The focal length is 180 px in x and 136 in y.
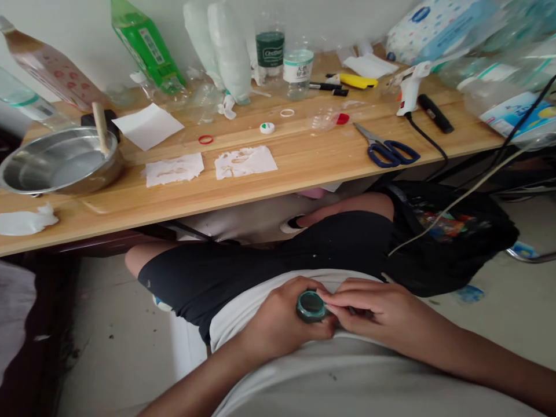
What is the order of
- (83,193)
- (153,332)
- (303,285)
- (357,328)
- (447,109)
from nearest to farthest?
(357,328), (303,285), (83,193), (447,109), (153,332)

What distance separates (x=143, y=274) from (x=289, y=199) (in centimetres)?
81.3

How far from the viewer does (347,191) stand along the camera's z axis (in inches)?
41.83

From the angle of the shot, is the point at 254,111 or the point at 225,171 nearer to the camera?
the point at 225,171

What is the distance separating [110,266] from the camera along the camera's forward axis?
895mm

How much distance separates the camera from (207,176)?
33.6 centimetres

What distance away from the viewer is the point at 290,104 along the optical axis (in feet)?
1.463

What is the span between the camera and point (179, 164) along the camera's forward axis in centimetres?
35.2

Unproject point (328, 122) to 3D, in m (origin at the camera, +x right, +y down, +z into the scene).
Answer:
(0.106, -0.245, 0.401)

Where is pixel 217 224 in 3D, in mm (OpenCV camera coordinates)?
(-350, 123, 1030)

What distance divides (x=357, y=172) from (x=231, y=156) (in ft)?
0.802

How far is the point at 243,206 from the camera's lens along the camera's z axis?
3.542 feet

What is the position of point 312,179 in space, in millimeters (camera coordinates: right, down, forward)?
(61, -70, 338)

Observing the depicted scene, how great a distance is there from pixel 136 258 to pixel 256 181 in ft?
1.492

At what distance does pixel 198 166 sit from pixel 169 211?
0.414 feet

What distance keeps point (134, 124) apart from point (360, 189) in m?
1.047

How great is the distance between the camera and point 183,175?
1.109 ft

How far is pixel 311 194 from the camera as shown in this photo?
0.981m

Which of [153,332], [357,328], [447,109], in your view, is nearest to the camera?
[357,328]

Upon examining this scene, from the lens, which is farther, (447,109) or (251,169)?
(447,109)

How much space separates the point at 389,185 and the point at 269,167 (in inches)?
25.09

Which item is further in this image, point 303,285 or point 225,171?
point 225,171

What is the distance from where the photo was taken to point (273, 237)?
99.7 centimetres
